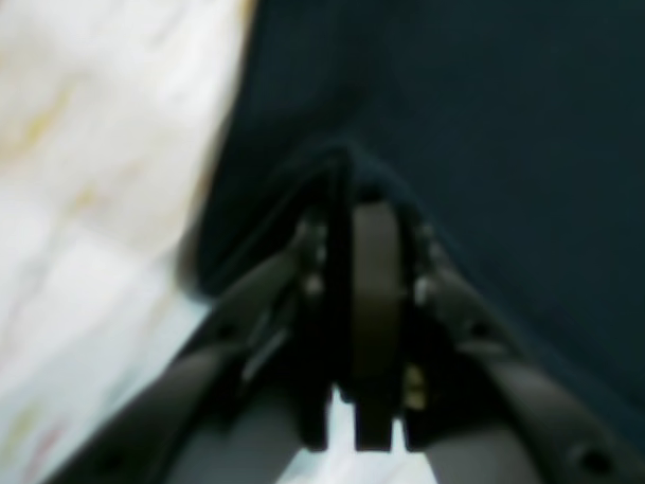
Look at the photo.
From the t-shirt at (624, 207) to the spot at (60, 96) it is 223 millimeters.
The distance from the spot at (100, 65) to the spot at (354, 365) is 161 millimeters.
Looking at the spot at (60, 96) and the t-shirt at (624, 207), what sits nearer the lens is the spot at (60, 96).
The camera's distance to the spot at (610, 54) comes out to 248 millimeters.
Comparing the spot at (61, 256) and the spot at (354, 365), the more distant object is the spot at (61, 256).
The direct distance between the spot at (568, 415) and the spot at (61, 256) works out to 174 millimeters.
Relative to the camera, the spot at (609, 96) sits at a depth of 246 millimeters.
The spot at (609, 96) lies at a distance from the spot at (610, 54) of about 19 millimeters.
